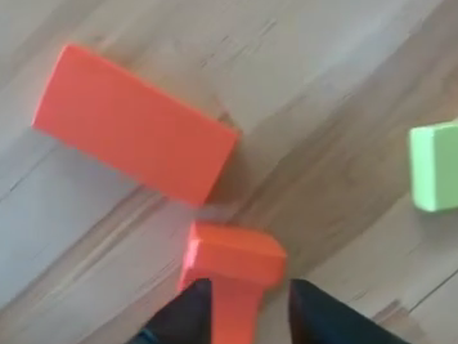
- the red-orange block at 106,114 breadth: 2.8 cm
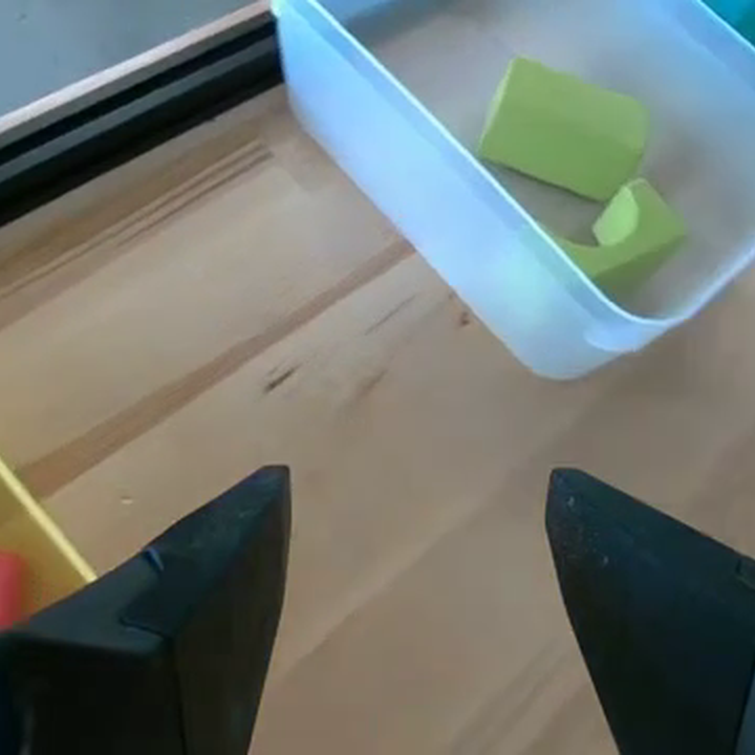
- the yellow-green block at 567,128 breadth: 3.9 cm
